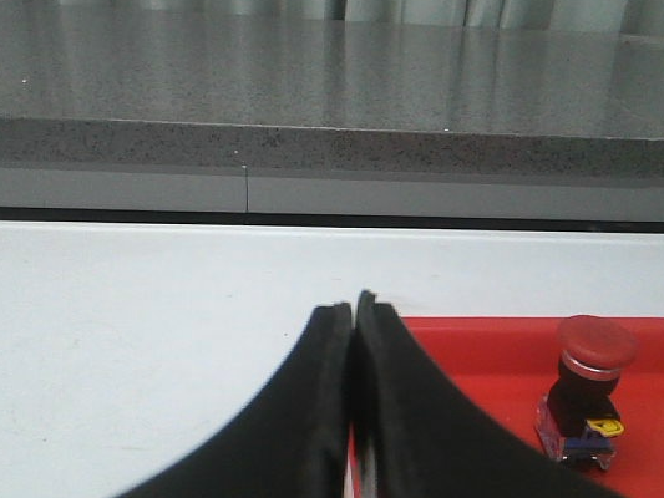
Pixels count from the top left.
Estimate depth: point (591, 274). 0.511 m.
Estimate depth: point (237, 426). 0.078 m.
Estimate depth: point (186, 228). 0.561 m.
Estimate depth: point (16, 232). 0.546 m.
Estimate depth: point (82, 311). 0.448 m.
